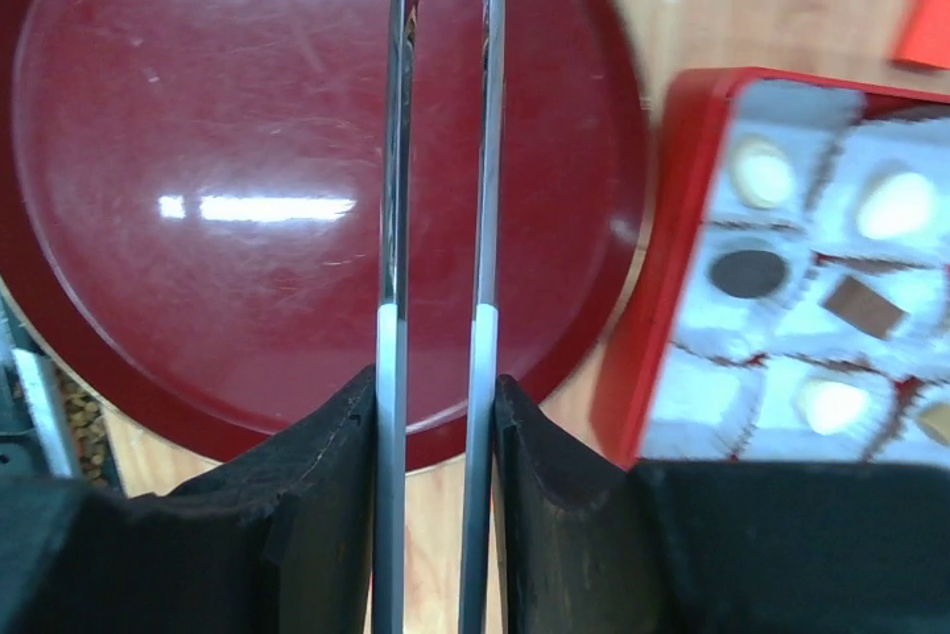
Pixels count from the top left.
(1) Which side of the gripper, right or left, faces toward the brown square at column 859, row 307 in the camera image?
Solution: right
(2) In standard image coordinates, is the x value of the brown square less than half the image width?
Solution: no
